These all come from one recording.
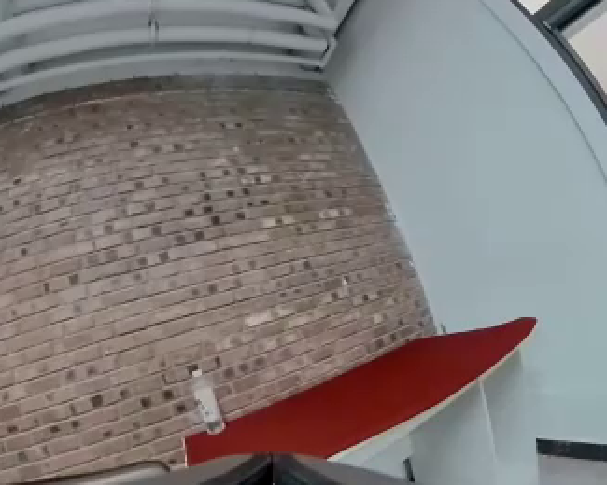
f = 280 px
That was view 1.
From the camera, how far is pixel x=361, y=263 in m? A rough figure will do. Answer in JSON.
{"value_m": 1.5}
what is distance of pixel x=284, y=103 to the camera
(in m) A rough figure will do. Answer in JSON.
{"value_m": 1.7}
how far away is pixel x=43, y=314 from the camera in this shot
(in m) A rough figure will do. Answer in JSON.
{"value_m": 0.8}
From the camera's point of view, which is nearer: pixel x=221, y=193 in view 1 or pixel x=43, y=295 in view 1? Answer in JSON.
{"value": "pixel x=43, y=295 in view 1"}
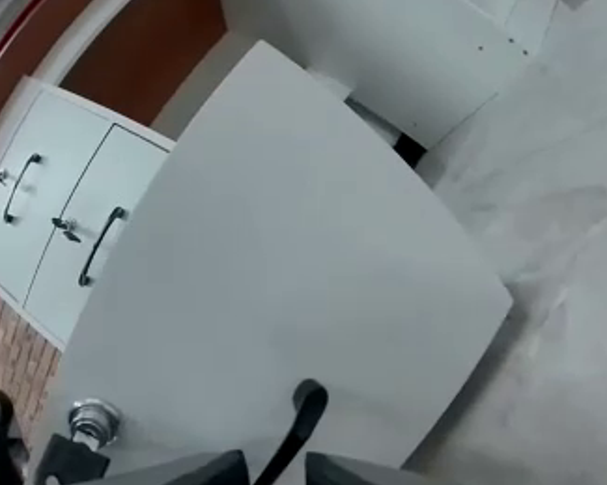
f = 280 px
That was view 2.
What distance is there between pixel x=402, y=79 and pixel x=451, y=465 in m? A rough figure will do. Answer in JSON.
{"value_m": 0.8}
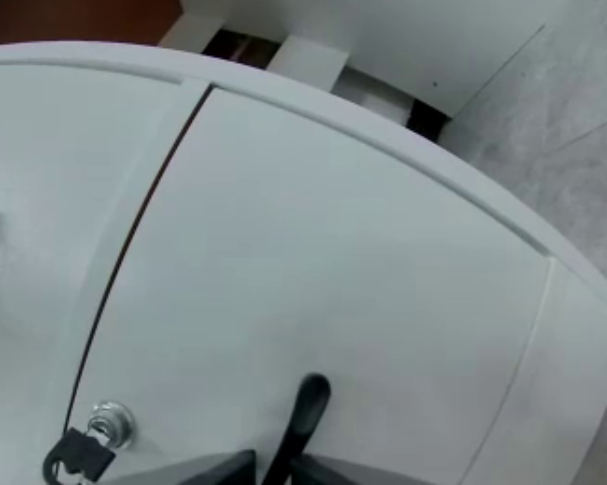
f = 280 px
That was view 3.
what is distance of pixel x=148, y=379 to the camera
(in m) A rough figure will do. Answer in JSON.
{"value_m": 0.1}
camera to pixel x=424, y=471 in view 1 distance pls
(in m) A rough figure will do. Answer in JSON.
{"value_m": 0.9}
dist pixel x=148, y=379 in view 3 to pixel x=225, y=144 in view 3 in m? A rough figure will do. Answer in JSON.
{"value_m": 0.1}
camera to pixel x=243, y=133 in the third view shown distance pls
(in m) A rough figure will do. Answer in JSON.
{"value_m": 0.1}
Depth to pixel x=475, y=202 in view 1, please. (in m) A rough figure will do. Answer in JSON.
{"value_m": 1.3}
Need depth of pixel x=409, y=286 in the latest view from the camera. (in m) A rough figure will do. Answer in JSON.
{"value_m": 0.1}
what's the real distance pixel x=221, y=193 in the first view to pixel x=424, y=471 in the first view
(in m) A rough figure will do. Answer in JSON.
{"value_m": 1.5}
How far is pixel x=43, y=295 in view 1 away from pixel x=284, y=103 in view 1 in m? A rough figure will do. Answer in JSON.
{"value_m": 1.6}
